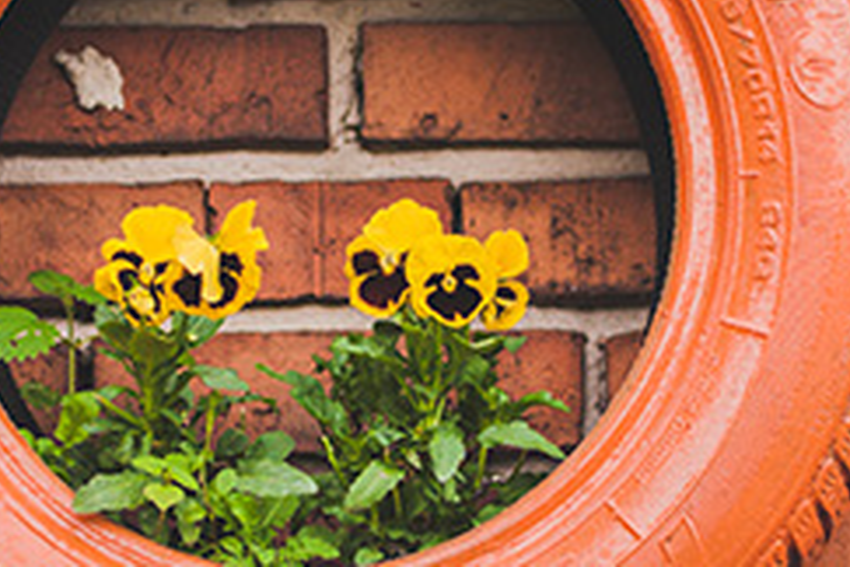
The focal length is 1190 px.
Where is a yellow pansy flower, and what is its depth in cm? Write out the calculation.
Location: (218, 267)
Edges: (183, 309), (253, 201)
Span in pixels = sqrt((253 - 183)^2 + (309 - 201)^2) = 129 px
Actual span ≈ 5.5 cm
Depth = focal length * actual span / span in pixels = 1190 * 5.5 / 129 = 50.7 cm
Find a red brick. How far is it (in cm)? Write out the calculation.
Location: (180, 89)
Edges: (15, 99), (323, 82)
Span in pixels = sqrt((323 - 15)^2 + (99 - 82)^2) = 308 px
Actual span ≈ 17.4 cm
Depth = focal length * actual span / span in pixels = 1190 * 17.4 / 308 = 67.2 cm
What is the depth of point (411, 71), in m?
0.669
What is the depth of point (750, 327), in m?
0.505
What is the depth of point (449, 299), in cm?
50.9
